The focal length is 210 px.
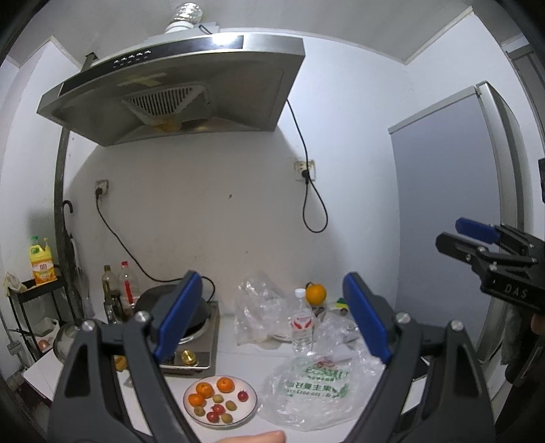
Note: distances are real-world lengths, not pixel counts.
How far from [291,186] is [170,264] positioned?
0.635 m

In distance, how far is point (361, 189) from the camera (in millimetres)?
944

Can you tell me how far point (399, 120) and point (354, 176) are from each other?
54.7 cm

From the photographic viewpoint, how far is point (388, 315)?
7.5cm

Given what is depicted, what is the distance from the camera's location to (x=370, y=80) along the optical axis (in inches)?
37.83

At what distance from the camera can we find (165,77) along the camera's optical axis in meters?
0.440

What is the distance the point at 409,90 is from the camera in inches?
39.68

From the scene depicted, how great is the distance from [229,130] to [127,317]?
93.8cm

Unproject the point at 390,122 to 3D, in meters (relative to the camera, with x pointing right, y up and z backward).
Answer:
(0.699, 0.565, -0.975)

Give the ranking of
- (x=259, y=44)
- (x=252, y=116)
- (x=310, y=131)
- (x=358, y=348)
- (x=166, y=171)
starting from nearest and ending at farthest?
1. (x=259, y=44)
2. (x=358, y=348)
3. (x=252, y=116)
4. (x=166, y=171)
5. (x=310, y=131)

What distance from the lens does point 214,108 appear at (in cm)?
73.7

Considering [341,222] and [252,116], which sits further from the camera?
[341,222]

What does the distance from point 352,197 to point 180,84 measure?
2.826 ft

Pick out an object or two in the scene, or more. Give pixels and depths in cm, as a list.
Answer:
- bench [252,358]: 55.4 cm

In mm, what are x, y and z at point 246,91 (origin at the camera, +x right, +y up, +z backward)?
(-78, 410, -576)

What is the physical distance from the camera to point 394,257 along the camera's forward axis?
0.976 meters

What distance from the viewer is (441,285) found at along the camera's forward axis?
20.29 inches

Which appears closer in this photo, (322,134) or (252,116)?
(252,116)
